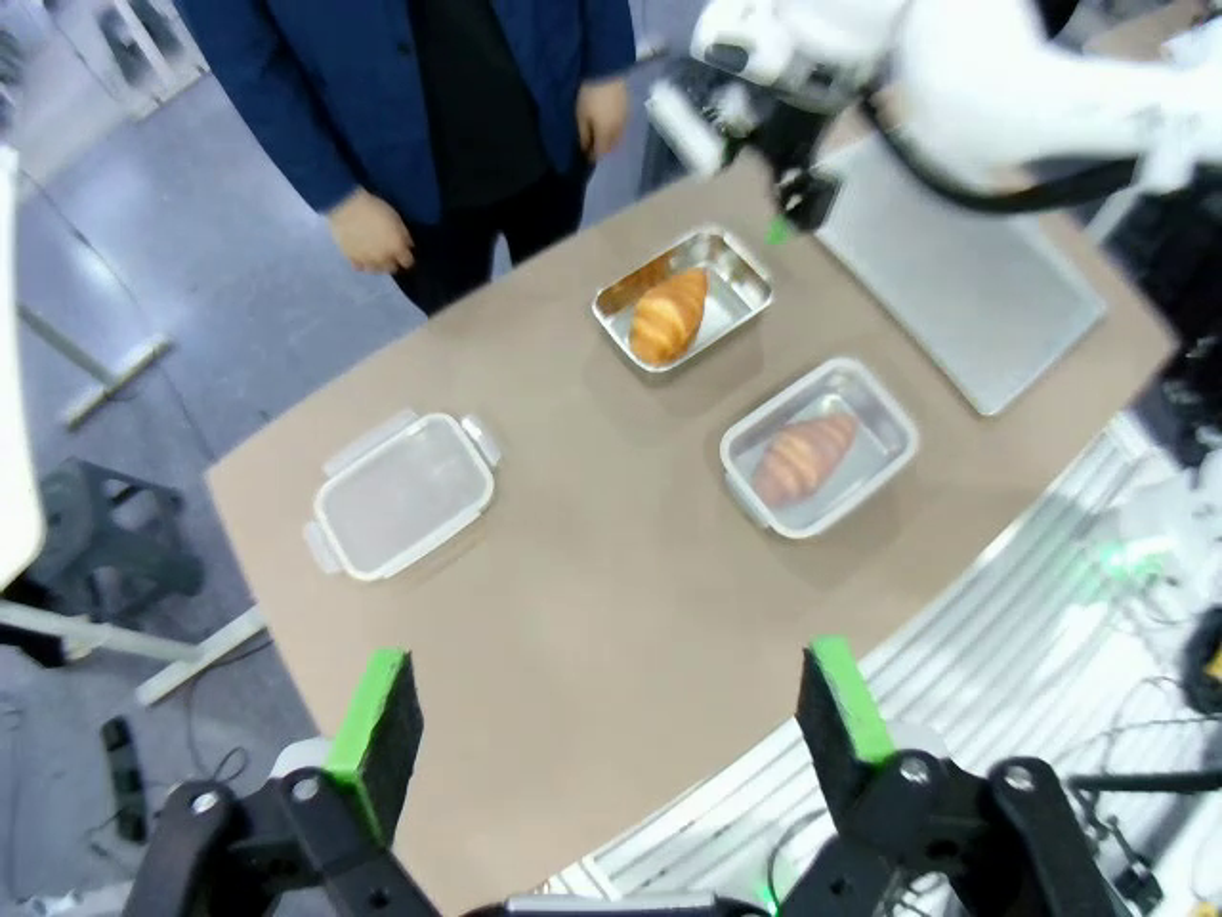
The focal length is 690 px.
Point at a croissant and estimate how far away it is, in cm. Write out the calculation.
Location: (669, 316)
Edge pixels: (634, 307), (699, 322)
Size in the image = √((699 - 634)² + (322 - 307)²) = 67 px
Physical size ≈ 7.4 cm
Distance = focal length · physical size / size in the image = 690 · 7.4 / 67 = 76.2 cm
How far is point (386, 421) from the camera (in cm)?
75.2
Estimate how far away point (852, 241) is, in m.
0.824
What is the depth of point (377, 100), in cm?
63.1
